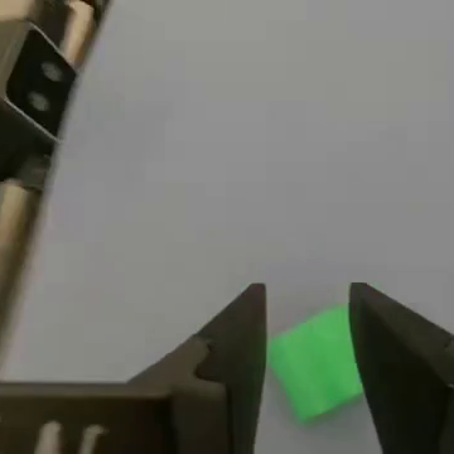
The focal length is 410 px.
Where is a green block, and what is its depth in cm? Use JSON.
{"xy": [312, 358], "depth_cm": 15.3}
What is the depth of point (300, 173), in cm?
19.2
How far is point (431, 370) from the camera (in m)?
0.062
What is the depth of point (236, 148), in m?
0.203
